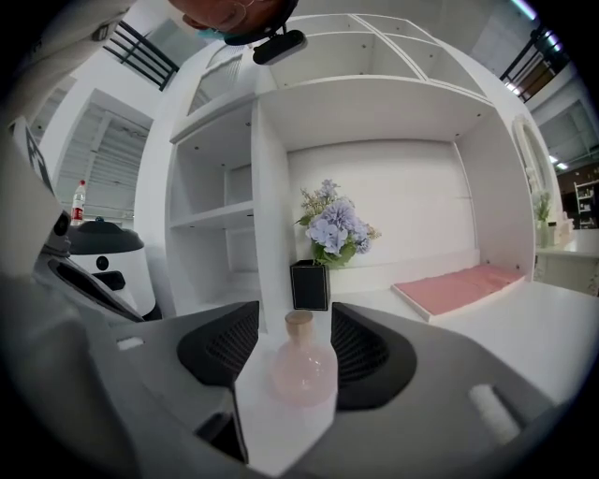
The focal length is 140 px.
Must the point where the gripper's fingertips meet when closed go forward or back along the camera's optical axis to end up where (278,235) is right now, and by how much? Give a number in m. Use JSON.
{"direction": "forward", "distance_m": 0.192}

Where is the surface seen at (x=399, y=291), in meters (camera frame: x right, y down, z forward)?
(0.275, 0.150, 0.327)

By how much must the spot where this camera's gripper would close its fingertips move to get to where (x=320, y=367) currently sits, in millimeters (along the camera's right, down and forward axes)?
(28, 76, 3)

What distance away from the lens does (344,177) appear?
0.43 meters

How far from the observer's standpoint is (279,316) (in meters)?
0.25

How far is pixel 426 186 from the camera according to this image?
37.1 cm

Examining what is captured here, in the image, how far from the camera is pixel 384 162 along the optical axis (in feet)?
1.32

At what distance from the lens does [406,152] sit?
385mm

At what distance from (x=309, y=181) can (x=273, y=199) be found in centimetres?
21.4

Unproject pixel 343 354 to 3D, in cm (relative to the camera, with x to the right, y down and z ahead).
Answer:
(2.9, 7.6, 7.4)

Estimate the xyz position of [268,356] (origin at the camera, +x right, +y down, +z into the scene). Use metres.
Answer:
(-0.051, 0.198, 0.189)

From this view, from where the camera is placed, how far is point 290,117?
306mm

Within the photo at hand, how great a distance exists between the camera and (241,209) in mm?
237

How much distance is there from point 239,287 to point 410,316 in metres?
0.52

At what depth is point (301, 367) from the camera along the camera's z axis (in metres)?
0.11

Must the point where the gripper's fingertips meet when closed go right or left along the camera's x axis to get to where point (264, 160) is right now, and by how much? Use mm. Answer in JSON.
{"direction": "left", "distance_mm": 61}

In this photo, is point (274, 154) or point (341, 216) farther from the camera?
point (274, 154)

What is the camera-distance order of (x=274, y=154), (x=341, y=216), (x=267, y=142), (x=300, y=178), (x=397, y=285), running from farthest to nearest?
(x=300, y=178), (x=397, y=285), (x=274, y=154), (x=267, y=142), (x=341, y=216)

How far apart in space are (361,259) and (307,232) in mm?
264

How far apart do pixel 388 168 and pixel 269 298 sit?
515 millimetres

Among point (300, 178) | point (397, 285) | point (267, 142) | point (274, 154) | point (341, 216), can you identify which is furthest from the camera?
point (300, 178)

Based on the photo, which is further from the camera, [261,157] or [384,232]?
[384,232]

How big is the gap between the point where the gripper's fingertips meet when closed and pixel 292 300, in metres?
0.26

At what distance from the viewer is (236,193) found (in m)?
0.50

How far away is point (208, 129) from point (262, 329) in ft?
1.60

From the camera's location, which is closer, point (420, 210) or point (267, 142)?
point (267, 142)

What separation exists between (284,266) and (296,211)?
20.5 centimetres
